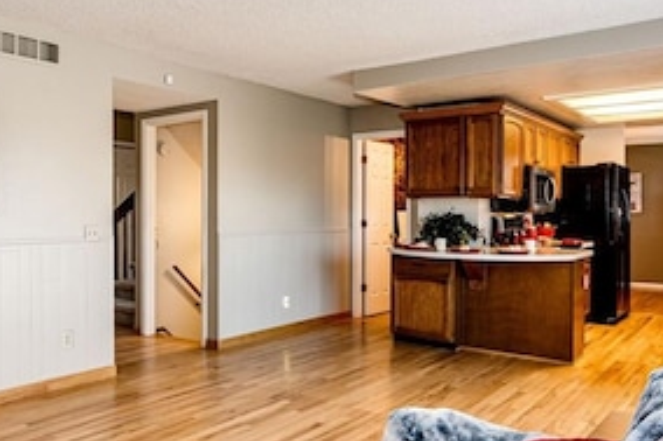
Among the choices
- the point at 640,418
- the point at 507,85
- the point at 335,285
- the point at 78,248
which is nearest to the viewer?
the point at 640,418

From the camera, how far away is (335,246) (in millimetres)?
7545

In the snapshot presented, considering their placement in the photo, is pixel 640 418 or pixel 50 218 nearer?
pixel 640 418

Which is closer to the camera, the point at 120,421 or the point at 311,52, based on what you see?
the point at 120,421

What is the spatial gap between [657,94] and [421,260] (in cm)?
257

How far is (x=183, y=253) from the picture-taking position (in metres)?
6.55

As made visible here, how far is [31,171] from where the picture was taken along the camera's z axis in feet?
14.1

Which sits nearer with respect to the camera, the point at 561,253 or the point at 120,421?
the point at 120,421

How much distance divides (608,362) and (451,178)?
6.58ft

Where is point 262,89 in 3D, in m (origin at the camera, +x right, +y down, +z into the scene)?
(-0.70, -1.26, 6.39)

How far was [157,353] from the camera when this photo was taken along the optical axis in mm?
5684

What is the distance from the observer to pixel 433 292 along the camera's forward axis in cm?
606

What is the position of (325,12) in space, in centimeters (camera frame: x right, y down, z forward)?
(-6, -129, 417)

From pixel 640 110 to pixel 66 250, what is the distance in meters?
5.99

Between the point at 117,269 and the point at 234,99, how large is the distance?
9.40ft

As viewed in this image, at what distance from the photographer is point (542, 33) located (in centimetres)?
473

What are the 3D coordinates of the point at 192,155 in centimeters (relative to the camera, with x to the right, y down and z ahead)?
(-140, -65, 647)

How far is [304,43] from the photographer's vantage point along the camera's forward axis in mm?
4856

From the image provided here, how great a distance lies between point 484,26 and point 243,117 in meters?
2.46

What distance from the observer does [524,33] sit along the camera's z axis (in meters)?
4.71

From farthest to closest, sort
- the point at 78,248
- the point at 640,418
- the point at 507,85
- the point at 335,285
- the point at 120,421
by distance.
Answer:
1. the point at 335,285
2. the point at 507,85
3. the point at 78,248
4. the point at 120,421
5. the point at 640,418

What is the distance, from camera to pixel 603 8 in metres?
4.19

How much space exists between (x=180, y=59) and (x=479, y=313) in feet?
11.0
